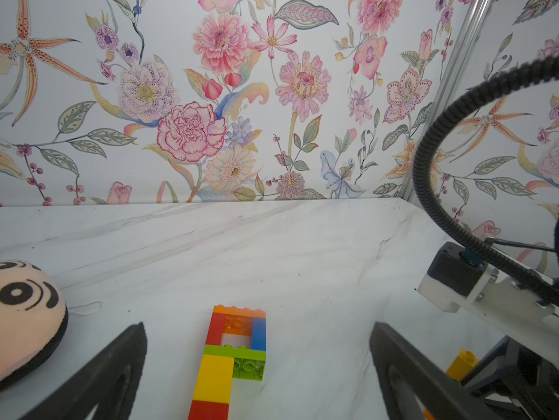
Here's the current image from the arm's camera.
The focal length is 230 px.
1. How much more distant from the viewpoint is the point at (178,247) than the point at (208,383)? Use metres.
0.204 m
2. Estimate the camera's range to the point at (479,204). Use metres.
0.727 m
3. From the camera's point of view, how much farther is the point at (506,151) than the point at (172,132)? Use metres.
0.156 m
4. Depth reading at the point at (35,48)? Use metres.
0.370 m
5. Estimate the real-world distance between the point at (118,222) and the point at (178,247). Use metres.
0.147 m
